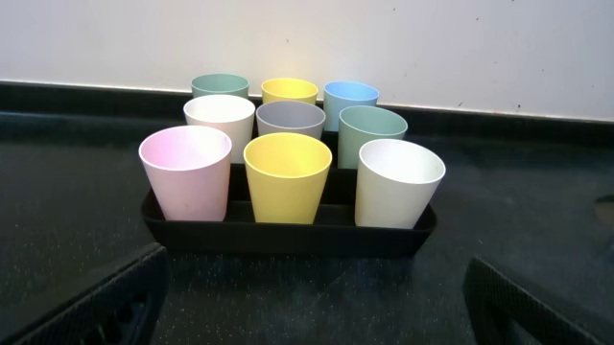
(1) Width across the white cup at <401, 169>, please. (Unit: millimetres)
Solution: It measures about 64 millimetres.
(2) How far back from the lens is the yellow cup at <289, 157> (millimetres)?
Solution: Around 296 millimetres.
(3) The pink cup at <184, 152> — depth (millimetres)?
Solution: Approximately 287 millimetres.
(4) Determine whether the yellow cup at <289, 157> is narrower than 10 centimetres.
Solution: Yes.
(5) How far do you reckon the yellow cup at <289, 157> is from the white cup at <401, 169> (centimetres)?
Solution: Roughly 10.8 centimetres.
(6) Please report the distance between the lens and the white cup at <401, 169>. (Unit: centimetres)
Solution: Its depth is about 29.9 centimetres.
